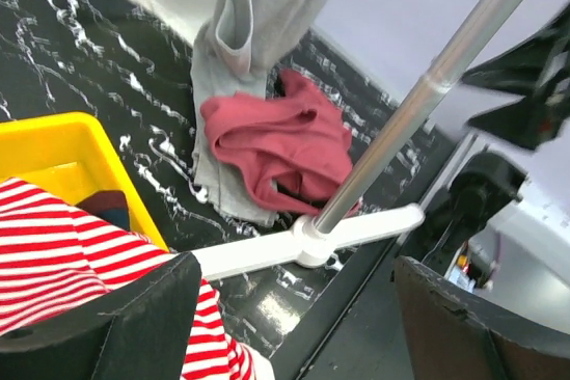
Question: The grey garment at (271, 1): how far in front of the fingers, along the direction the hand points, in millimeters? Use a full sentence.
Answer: In the gripper's forward direction, the gap from the tips to the grey garment at (271, 1) measures 387 mm.

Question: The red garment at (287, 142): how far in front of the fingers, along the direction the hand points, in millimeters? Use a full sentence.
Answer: In the gripper's forward direction, the gap from the tips to the red garment at (287, 142) measures 301 mm.

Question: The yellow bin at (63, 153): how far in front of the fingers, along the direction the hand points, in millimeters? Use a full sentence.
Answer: In the gripper's forward direction, the gap from the tips to the yellow bin at (63, 153) measures 225 mm.

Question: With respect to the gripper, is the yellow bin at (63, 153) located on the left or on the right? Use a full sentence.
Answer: For alignment with the yellow bin at (63, 153), the direction of travel is left.

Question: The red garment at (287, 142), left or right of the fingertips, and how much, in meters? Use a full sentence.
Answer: Relative to the jaws, the side-to-side position of the red garment at (287, 142) is 0.020 m to the left.

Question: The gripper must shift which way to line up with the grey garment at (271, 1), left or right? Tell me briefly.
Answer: The grey garment at (271, 1) lies to the gripper's left.

